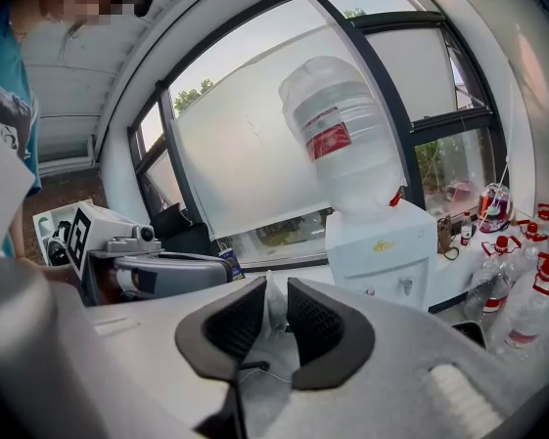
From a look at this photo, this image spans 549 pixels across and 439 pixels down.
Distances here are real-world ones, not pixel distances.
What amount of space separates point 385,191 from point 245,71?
4.020ft

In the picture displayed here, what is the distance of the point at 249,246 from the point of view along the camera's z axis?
54.97 inches

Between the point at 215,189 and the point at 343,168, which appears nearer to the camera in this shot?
the point at 343,168

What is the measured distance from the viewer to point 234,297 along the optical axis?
7.7 centimetres

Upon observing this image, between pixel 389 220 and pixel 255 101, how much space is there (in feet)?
3.497

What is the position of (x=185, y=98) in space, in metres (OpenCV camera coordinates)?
(-0.865, -1.139, 1.021)

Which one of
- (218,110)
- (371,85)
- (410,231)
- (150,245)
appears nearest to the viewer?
(150,245)

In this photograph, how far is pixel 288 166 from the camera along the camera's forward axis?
93.8 centimetres

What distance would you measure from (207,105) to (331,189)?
4.114 ft

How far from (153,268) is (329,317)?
124 millimetres

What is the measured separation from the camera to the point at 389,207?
331 mm

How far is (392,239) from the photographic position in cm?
29.2

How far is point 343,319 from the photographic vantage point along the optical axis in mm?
53

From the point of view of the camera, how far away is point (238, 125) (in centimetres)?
94.5

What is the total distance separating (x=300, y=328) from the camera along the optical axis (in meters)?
0.088

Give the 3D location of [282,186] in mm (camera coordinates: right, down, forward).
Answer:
(54, -230, 999)

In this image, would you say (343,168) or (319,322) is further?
(343,168)

